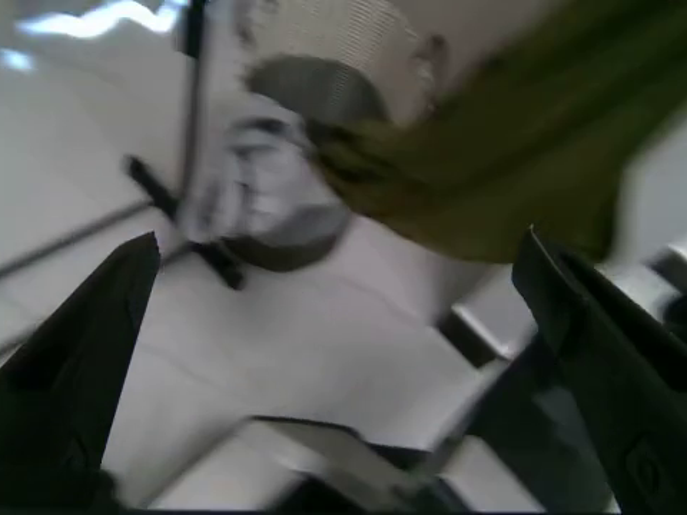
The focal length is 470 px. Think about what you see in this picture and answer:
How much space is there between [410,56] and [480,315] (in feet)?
1.814

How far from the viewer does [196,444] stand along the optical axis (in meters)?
0.800

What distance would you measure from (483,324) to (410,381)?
0.663 feet

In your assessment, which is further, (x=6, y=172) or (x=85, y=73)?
(x=85, y=73)

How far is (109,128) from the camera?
3.613 feet

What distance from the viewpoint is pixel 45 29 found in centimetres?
117.2

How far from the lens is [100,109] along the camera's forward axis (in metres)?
1.119

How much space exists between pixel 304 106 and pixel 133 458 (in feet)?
2.703

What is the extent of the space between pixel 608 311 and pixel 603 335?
13mm

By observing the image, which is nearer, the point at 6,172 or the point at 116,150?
the point at 6,172

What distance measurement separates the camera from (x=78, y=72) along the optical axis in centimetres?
115.4

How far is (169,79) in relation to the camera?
126.7 centimetres

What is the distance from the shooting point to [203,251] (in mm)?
987

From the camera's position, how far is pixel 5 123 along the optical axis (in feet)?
3.266

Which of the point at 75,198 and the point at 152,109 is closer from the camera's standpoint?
the point at 75,198

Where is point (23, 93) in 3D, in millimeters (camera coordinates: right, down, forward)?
(-781, -402, 1055)

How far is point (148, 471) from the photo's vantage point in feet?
2.448

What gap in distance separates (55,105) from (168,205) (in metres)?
0.417

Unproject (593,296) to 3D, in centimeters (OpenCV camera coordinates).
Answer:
(10.1, 1.6, 19.7)

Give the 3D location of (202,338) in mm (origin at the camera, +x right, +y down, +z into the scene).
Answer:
(-282, 163, 904)

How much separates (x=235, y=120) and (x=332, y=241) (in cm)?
46.6
